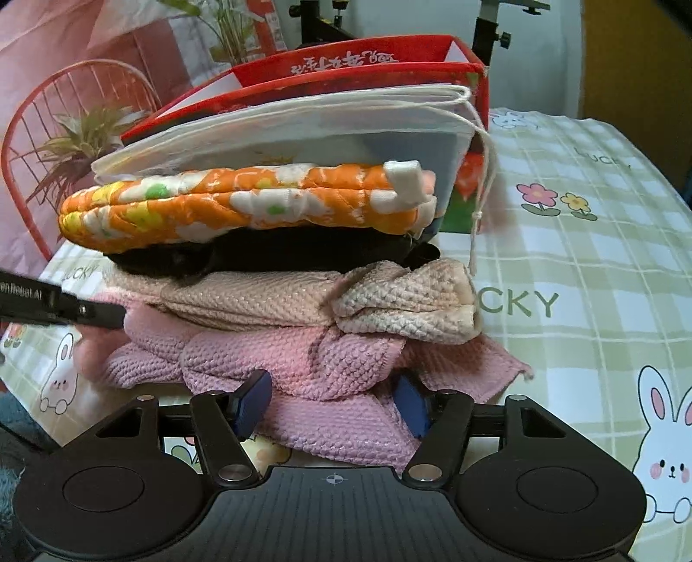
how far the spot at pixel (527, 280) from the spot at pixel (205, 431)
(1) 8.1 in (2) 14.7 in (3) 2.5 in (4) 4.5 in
1
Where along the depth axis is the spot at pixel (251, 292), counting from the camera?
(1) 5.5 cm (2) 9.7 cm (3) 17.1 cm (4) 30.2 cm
3
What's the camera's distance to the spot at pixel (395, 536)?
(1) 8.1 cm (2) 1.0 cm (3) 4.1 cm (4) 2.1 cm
3
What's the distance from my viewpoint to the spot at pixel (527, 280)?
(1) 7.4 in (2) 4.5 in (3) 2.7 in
1
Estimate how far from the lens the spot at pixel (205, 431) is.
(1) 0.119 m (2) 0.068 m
2
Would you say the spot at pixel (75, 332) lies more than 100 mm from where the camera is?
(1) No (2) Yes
2
